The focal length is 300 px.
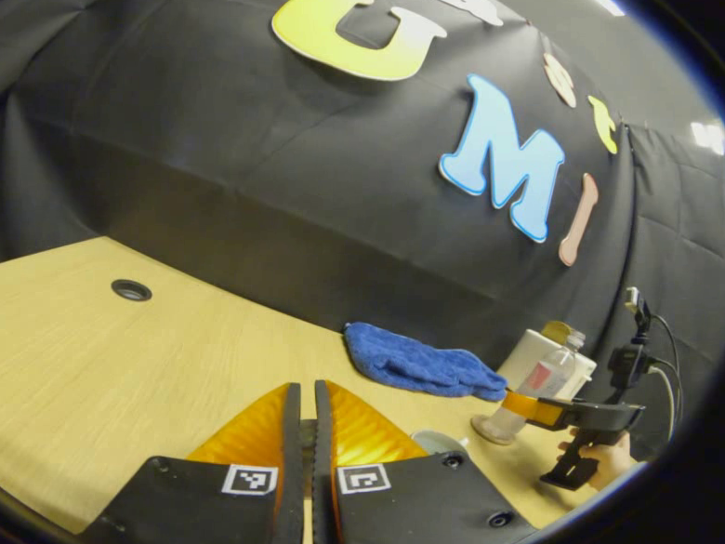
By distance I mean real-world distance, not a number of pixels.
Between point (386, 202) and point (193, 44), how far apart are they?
0.50m

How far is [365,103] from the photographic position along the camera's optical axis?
457 mm

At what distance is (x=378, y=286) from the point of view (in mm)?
561

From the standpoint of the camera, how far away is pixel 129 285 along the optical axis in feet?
1.01

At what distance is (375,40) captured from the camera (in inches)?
16.76

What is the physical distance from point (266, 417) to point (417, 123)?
0.57 metres

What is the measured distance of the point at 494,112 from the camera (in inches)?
21.55

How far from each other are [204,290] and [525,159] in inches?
30.27

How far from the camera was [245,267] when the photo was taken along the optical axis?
477 millimetres

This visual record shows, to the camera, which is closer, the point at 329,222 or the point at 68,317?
the point at 68,317

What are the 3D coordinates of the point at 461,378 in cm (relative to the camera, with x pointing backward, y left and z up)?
(-51.6, -19.7, -22.9)

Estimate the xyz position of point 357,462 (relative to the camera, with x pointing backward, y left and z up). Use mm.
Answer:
(-74, -2, -66)

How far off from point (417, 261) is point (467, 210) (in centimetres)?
16.4

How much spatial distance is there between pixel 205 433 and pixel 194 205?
396 millimetres

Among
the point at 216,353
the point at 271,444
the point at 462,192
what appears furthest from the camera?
the point at 462,192

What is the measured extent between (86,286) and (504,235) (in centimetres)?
76.8

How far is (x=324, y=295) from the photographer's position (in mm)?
535

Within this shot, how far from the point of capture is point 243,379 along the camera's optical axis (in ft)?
0.89

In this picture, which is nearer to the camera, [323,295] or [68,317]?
[68,317]

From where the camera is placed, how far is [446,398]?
0.47 metres

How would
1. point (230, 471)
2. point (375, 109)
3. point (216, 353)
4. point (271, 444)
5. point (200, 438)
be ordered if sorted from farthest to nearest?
point (375, 109) > point (216, 353) > point (200, 438) > point (271, 444) > point (230, 471)

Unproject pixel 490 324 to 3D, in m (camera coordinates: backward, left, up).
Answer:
(-0.694, -0.327, -0.148)

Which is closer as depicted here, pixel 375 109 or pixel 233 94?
pixel 233 94
